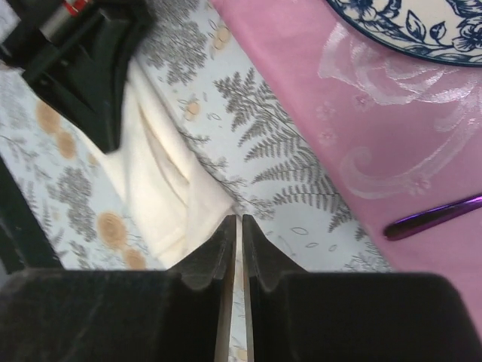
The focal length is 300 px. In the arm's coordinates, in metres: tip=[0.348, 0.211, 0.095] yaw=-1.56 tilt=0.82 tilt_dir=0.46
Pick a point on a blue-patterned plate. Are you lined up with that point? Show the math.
Blue-patterned plate: at (435, 30)
Where the gripper would land, going straight down: (285, 195)
Gap right in the picture ≈ 0.085 m
Gap up in the picture ≈ 0.097 m
Picture right, in the arm's axes = (cos(yaw), sin(yaw)) = (cos(-1.56), sin(-1.56)) = (0.011, -1.000)
Picture up, in the arm's axes = (-sin(yaw), cos(yaw)) = (1.000, 0.011)
Move = gap right × picture right + gap up × picture up = 0.085 × (0.011, -1.000) + 0.097 × (1.000, 0.011) = (0.098, -0.084) m
Goal = tip + move = (0.348, 0.211) + (0.098, -0.084) = (0.446, 0.127) m
Distance to move = √(0.098² + (-0.084)²) = 0.129 m
Lined up (within 0.02 m)? 0.129 ≥ 0.02, so no
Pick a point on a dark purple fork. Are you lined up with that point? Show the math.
Dark purple fork: at (420, 222)
Where the gripper would land, going straight down: (285, 195)
Gap right in the picture ≈ 0.088 m
Gap up in the picture ≈ -0.009 m
Picture right, in the arm's axes = (cos(yaw), sin(yaw)) = (cos(-1.56), sin(-1.56)) = (0.011, -1.000)
Picture up, in the arm's axes = (-sin(yaw), cos(yaw)) = (1.000, 0.011)
Move = gap right × picture right + gap up × picture up = 0.088 × (0.011, -1.000) + (-0.009) × (1.000, 0.011) = (-0.008, -0.088) m
Goal = tip + move = (0.348, 0.211) + (-0.008, -0.088) = (0.340, 0.123) m
Distance to move = √((-0.008)² + (-0.088)²) = 0.088 m
Lined up (within 0.02 m)? 0.088 ≥ 0.02, so no
